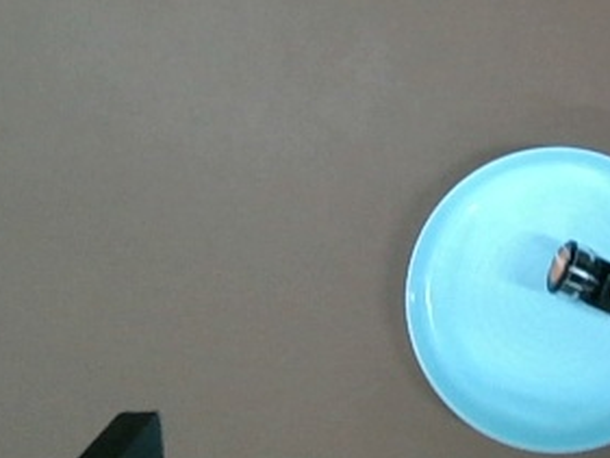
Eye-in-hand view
Q1. Distance between the blue plate at (500, 374) and the battery at (608, 289) please
No need to be exact.
A1. Best guess: 9 cm.

Q2. I want to know how far the spot at pixel (543, 79) is from the spot at pixel (389, 252). No need to be exact.
A2. ~15 cm

Q3. Would you say the battery at (608, 289) or the spot at pixel (53, 426) is farther from the camera?
A3. Farther: the spot at pixel (53, 426)

Q4. please estimate depth for the blue plate at (500, 374)
No need to be exact.
A4. The blue plate at (500, 374) sits about 52 cm away.

Q5. camera to the spot at pixel (90, 335) distance pls
No need to be exact.
A5. 57 cm or so.

Q6. How far away does the spot at pixel (543, 79) sit from the point where this was shot? No need to be exact.
A6. Looks like 52 cm.

Q7. From the camera, how far is the spot at pixel (426, 215)? No need to be exact.
A7. I'd say 53 cm.

